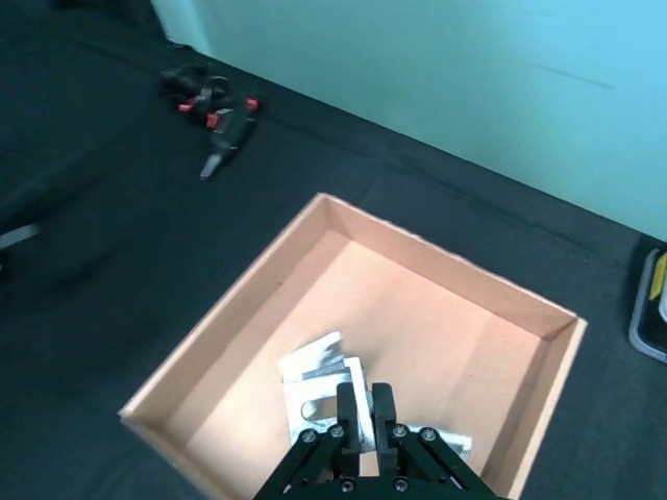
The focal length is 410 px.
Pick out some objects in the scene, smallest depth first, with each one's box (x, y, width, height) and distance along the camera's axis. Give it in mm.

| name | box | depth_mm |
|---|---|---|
| cardboard box | [120, 195, 466, 305] | 285 |
| black red clamp | [160, 65, 101, 114] | 400 |

